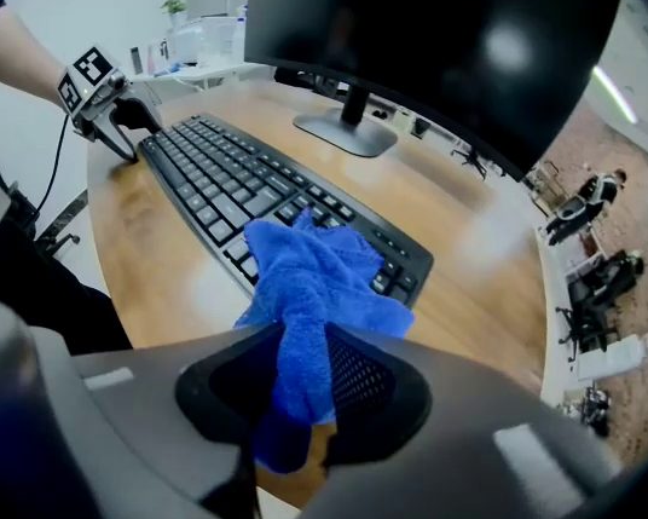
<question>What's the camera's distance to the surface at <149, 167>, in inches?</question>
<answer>It's roughly 7.0in from the lens.</answer>
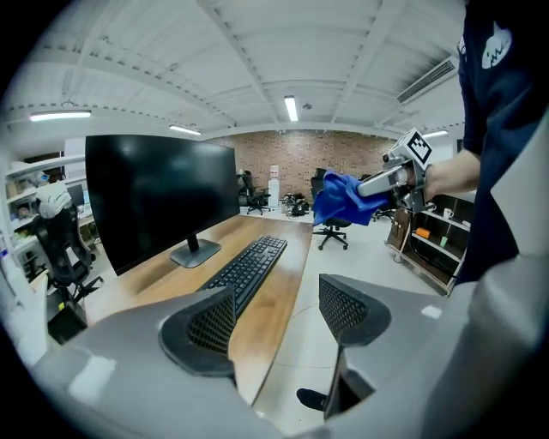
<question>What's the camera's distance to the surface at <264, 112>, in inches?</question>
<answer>It's roughly 123.4in from the lens.</answer>
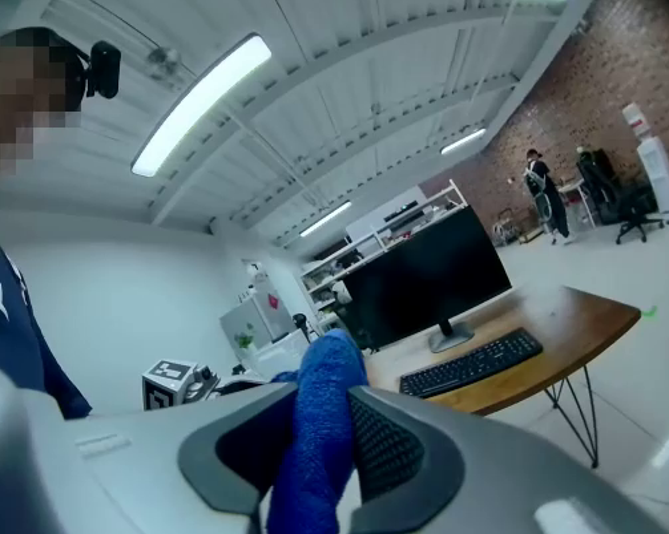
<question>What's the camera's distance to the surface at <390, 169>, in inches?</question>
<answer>It's roughly 164.2in from the lens.</answer>
